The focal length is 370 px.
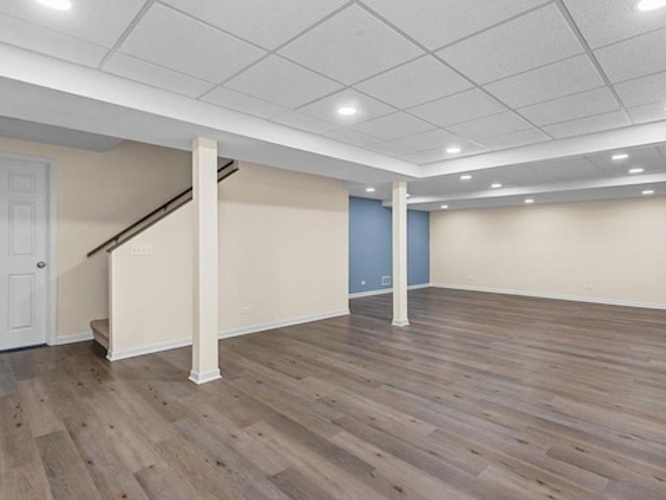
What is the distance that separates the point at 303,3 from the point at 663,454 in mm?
3496

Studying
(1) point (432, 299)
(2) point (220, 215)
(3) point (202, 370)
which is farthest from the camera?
(1) point (432, 299)

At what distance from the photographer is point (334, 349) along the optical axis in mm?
4731

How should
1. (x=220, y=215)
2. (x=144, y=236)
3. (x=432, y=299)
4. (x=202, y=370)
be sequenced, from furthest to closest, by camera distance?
(x=432, y=299), (x=220, y=215), (x=144, y=236), (x=202, y=370)

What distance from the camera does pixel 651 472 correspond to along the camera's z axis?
2.19m

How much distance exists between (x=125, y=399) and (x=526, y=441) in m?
3.17

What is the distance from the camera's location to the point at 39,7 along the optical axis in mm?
2012

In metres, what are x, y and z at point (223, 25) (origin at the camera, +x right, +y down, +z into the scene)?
(-0.65, -1.32, 2.19)

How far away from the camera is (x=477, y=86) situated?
3036 millimetres

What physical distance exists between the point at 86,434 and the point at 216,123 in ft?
8.88

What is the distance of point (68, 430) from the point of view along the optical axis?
2608mm

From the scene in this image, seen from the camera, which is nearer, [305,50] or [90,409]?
[305,50]

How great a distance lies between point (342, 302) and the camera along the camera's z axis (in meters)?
7.13

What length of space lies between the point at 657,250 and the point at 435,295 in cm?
476

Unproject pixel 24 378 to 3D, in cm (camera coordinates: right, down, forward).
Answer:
(-302, 126, 357)

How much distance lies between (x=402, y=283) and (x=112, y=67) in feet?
16.3

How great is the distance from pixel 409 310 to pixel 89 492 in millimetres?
6384

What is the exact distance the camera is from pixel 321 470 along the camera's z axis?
219cm

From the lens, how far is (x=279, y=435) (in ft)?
8.49

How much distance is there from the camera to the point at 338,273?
706 centimetres

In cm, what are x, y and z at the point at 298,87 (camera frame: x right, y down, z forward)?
(-29, -132, 304)

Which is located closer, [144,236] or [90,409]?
[90,409]
